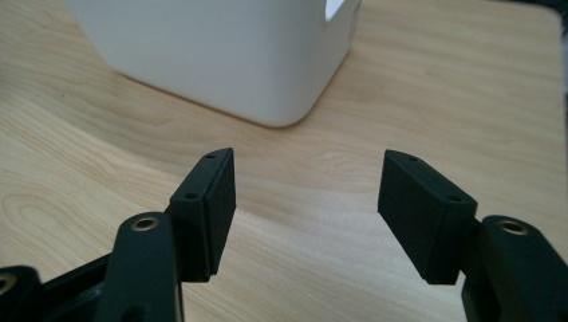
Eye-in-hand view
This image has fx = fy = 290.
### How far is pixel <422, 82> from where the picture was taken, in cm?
Depth: 28.9 cm.

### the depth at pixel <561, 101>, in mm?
Depth: 263 mm.

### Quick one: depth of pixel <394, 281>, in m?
It's roughly 0.185 m from the lens.

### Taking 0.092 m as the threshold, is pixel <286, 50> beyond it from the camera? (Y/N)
Y

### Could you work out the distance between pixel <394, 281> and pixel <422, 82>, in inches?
About 7.8 in.

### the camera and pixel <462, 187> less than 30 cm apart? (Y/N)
Y

